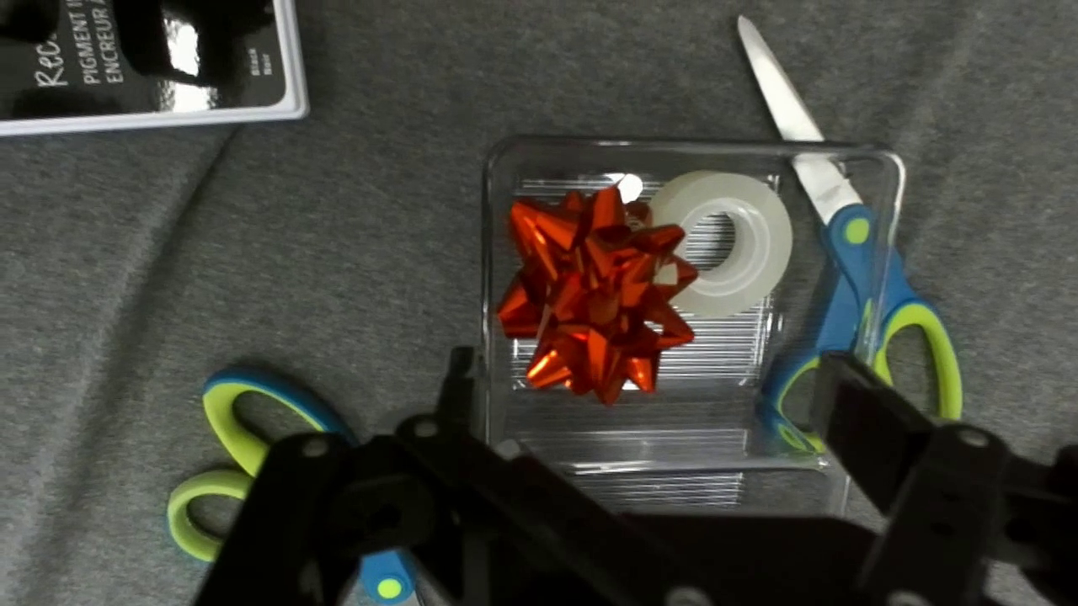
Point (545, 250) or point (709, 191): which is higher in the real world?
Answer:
point (545, 250)
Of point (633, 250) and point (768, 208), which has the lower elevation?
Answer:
point (768, 208)
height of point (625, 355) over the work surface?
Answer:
about 3 in
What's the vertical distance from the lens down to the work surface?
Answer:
about 9 in
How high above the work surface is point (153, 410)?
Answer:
about 0 in
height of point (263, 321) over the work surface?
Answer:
about 0 in
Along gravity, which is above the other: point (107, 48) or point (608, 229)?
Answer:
point (608, 229)
